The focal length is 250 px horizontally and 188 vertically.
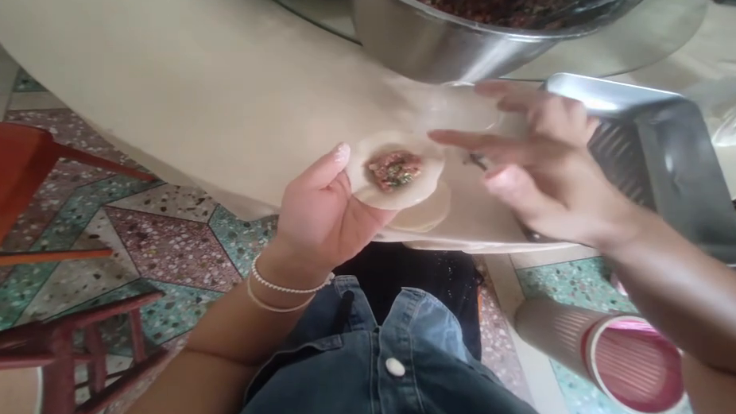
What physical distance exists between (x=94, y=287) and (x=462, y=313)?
1.180 meters

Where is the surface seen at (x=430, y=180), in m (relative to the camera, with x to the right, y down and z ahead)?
(0.048, -0.028, 0.191)

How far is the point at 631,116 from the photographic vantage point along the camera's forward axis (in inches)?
12.80

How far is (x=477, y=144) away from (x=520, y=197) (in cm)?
5.0

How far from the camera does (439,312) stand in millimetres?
386

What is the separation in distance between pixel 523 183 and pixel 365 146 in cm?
10.8

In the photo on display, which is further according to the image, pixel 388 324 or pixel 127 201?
pixel 127 201

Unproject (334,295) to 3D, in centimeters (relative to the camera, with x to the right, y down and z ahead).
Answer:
(-4.7, 15.7, 36.2)

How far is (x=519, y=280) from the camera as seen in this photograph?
110.0 cm

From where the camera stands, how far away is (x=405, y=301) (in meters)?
0.374

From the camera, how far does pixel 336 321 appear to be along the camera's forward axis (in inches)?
13.11

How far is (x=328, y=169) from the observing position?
15.9 cm

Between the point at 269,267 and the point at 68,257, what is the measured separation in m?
1.225

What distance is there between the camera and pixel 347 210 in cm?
18.6

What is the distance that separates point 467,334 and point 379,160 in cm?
41.1

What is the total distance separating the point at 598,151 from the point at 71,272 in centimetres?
146.3

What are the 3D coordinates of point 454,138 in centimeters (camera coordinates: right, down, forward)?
(5.7, -6.0, 16.1)

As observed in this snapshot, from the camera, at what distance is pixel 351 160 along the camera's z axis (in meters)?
0.182

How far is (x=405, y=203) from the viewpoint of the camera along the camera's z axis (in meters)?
0.190
